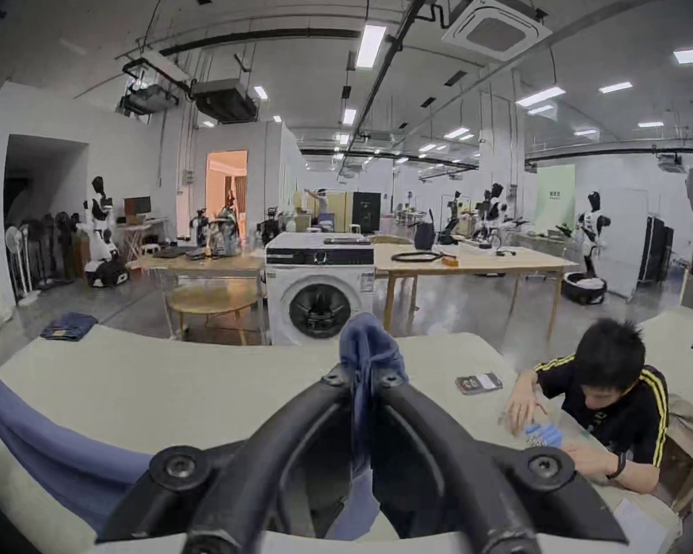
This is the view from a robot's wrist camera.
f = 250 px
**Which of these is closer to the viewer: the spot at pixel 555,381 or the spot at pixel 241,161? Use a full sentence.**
Of the spot at pixel 241,161 and the spot at pixel 555,381, the one nearer the lens is the spot at pixel 555,381.

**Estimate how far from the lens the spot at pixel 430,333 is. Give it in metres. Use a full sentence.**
By my estimate, the spot at pixel 430,333 is 2.18 m from the camera.

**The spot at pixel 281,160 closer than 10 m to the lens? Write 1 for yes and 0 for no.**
1

